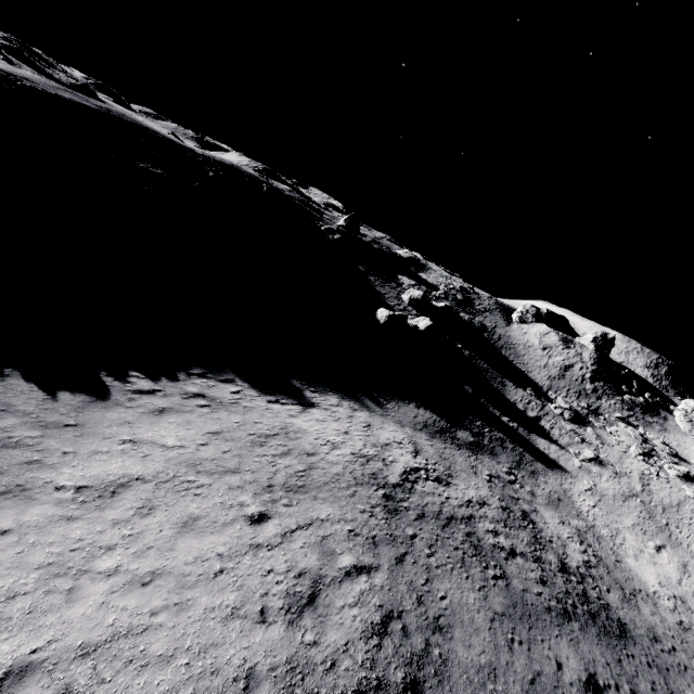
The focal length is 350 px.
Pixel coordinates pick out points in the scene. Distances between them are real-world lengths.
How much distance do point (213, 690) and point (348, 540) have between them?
18.1ft

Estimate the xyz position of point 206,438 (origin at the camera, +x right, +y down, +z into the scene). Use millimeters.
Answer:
(-5245, 3422, 12961)

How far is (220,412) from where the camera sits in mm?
14750

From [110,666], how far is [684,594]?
30.4 meters

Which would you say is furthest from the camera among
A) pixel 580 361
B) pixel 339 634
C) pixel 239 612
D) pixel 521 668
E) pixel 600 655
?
pixel 580 361

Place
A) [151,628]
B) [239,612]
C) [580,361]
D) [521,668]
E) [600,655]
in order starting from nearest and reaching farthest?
[151,628] < [239,612] < [521,668] < [600,655] < [580,361]

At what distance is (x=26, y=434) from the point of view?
388 inches

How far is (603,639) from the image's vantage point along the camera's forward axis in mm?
13938

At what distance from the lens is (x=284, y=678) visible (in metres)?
7.48

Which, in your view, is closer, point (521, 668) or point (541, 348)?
point (521, 668)

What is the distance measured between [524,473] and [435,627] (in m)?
19.2

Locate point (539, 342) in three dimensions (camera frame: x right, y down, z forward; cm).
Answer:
(2413, -61, 4350)

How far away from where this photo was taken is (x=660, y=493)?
95.5 ft

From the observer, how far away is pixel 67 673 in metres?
6.16

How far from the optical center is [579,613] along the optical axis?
14.6 meters

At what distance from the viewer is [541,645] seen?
11805mm

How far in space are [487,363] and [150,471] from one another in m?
34.7

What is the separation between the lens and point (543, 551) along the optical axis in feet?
58.2

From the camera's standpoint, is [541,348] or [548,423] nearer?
[548,423]

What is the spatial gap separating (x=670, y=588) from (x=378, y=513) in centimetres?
2162

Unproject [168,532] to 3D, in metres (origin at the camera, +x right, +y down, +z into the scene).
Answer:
(-4.71, 4.91, 9.16)

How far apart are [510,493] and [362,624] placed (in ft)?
54.0

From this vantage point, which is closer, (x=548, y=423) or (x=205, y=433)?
(x=205, y=433)
